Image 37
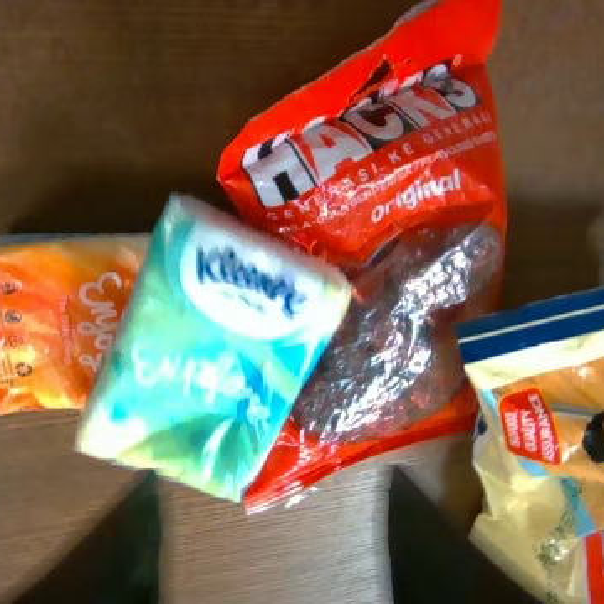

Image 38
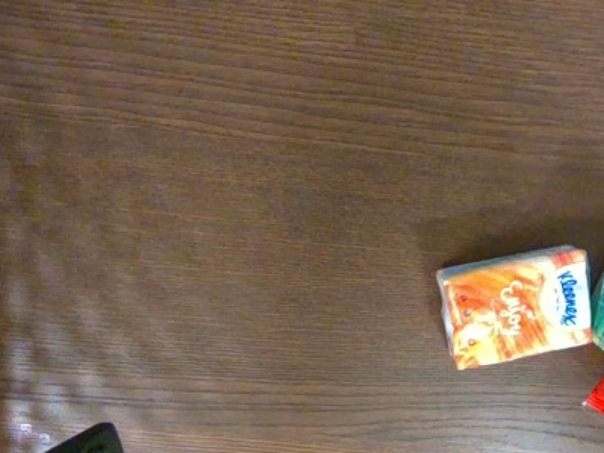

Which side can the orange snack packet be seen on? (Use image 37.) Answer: left
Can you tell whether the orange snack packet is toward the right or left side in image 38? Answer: right
